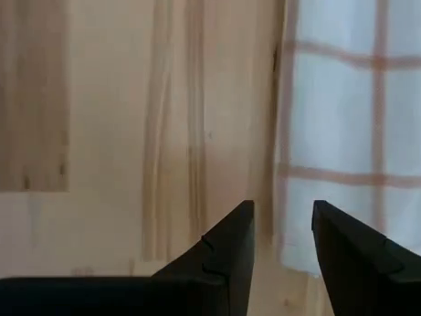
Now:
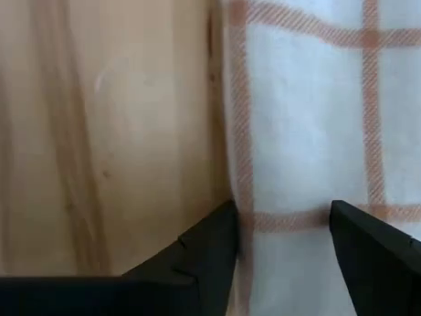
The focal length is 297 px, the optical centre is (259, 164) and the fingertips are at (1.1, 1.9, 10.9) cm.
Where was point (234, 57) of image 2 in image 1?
[285, 73]
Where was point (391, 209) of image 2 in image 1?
[388, 177]
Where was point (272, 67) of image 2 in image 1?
[308, 81]
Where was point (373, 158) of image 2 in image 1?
[377, 142]
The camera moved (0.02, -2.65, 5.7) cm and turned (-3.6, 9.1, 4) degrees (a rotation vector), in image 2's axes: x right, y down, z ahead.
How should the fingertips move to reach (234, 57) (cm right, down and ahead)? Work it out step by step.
Same point in image 1: (285, 73)
Lens distortion: small
Corrected for the turn = (285, 73) rotated by (3.6, -9.1, -4) degrees = (231, 52)
Shift in y = 52 - 57 = -5 px, too small to triangulate
Depth by eye ~ 9.3 cm
Right of the camera = (x - centre x) * depth / focal length = (234 - 259) * 9.3 / 297 = -0.8 cm
Down from the camera = (y - centre y) * depth / focal length = (57 - 164) * 9.3 / 297 = -3.4 cm
Offset = (right, down, depth) - fingertips = (-0.8, -3.4, 9.3) - (1.1, 1.9, 10.9) = (-1.9, -5.3, -1.6) cm
Is that point where the fingertips would close? no
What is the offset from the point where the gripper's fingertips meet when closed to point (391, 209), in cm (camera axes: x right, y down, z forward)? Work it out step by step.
Same point in image 1: (388, 177)
Lens distortion: small
Corrected for the turn = (388, 177) rotated by (3.6, -9.1, -4) degrees = (335, 151)
Shift in y = 151 - 209 = -58 px
Pixels from centre = 151 - 164 = -13 px
Depth = (focal length * move down - pixels from centre * move ahead) / shift = (297 * (-2.65) - (-13) * 5.7) / (-58) = (-787.05 - (-74.1)) / (-58) = -712.95 / (-58) = 12.3 cm
Right of the camera = (x - centre x) * depth / focal length = (391 - 259) * 12.3 / 297 = 5.5 cm
Down from the camera = (y - centre y) * depth / focal length = (209 - 164) * 12.3 / 297 = 1.9 cm
Offset = (right, down, depth) - fingertips = (5.5, 1.9, 12.3) - (1.1, 1.9, 10.9) = (4.4, 0.0, 1.4) cm
Is that point where the fingertips would close? maybe
